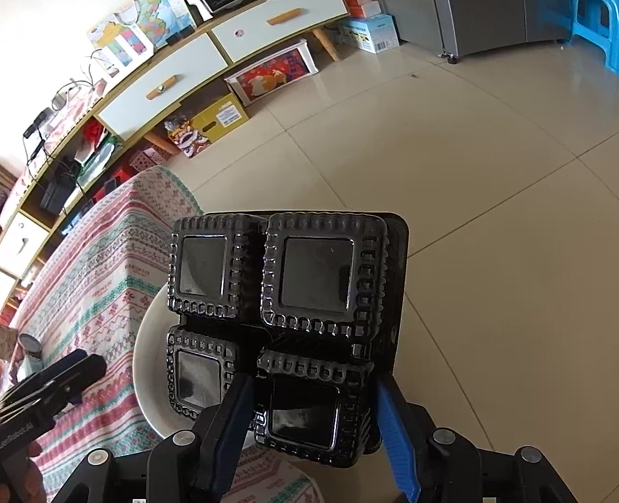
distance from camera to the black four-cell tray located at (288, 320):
10 cm
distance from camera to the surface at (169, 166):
111 cm
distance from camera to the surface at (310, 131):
87 cm
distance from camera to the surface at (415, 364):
45 cm
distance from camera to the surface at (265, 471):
31 cm
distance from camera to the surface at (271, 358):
10 cm
